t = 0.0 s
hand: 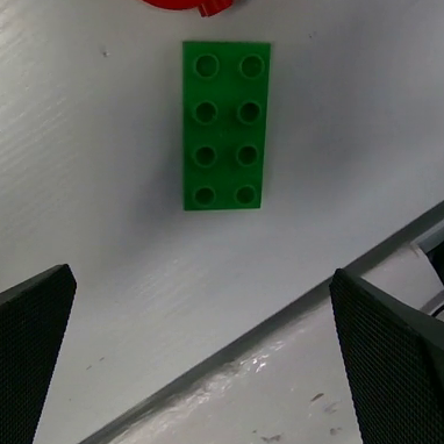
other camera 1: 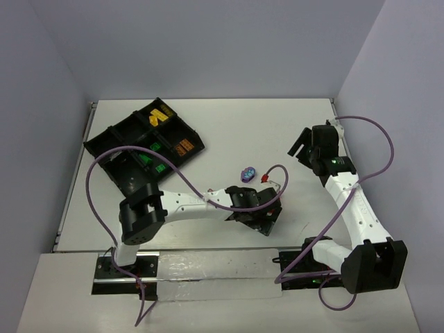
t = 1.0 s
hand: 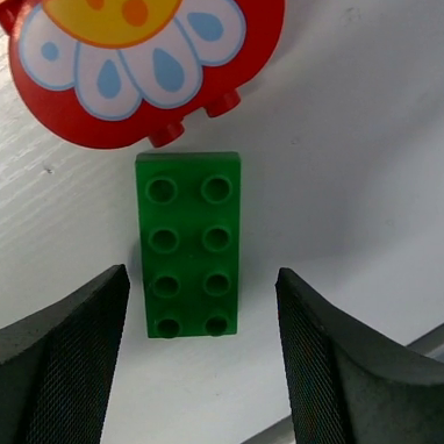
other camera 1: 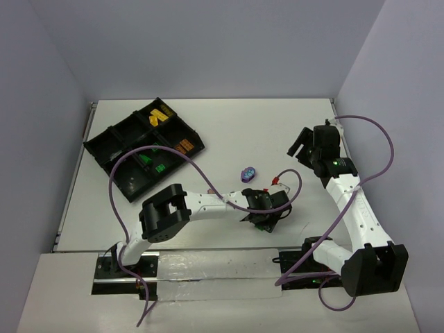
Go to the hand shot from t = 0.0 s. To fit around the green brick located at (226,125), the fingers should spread 31 millimeters.
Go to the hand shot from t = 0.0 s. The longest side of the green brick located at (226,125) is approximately 63 millimeters.
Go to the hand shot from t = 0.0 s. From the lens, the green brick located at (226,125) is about 168 millimeters away.
